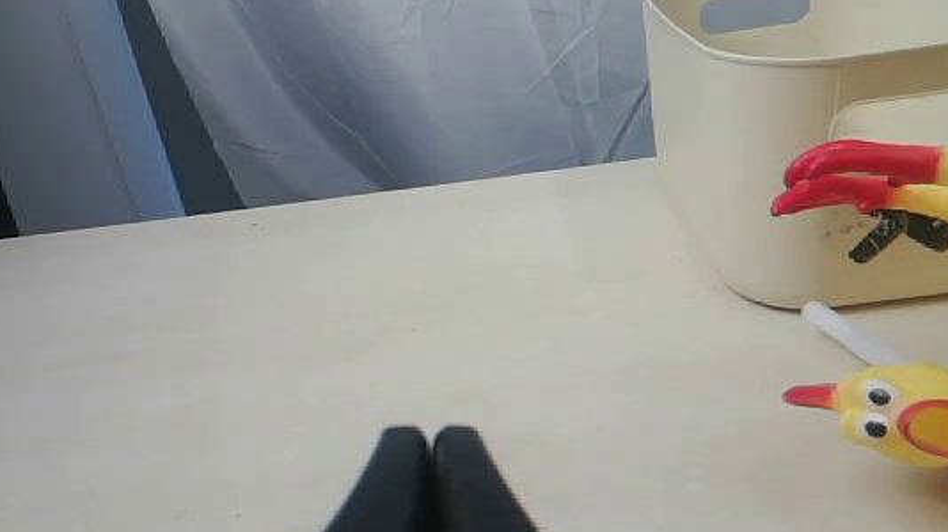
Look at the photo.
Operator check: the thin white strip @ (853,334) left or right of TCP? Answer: Easy: right.
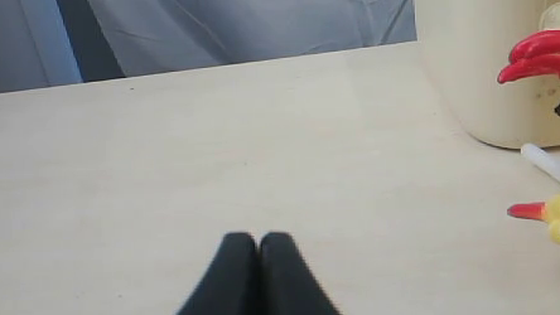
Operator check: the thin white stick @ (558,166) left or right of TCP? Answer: Easy: right.
